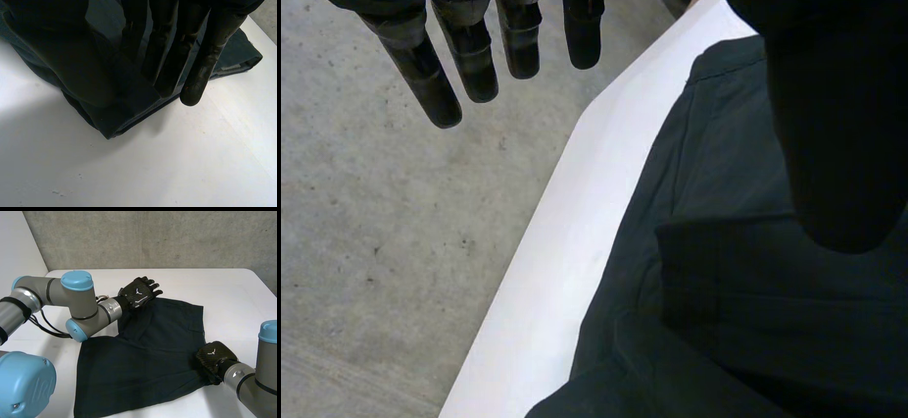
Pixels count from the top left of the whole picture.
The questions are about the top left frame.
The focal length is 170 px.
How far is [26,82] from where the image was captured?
0.129 meters

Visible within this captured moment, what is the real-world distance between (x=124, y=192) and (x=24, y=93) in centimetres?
10.4

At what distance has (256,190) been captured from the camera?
0.187 metres

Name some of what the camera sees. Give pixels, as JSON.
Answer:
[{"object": "shorts", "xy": [125, 111]}]

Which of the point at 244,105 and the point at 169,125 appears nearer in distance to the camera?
the point at 169,125

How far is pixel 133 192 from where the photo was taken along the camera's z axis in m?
0.127

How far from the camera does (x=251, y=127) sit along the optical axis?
9.43 inches

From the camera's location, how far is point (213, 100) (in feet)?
0.748

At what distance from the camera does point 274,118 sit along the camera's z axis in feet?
0.944

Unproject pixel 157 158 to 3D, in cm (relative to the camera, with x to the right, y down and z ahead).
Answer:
(1.8, 4.9, 14.9)

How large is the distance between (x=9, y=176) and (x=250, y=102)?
31.5 cm

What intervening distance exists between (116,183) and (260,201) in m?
0.165

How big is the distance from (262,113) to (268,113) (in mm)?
26

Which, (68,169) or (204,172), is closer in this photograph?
(68,169)

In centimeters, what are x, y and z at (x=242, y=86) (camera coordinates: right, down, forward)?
(18.0, -2.7, 28.8)

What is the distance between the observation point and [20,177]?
10.2 centimetres

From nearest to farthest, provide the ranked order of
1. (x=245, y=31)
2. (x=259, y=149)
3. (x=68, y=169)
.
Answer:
(x=68, y=169)
(x=259, y=149)
(x=245, y=31)

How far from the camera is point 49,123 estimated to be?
0.403 ft
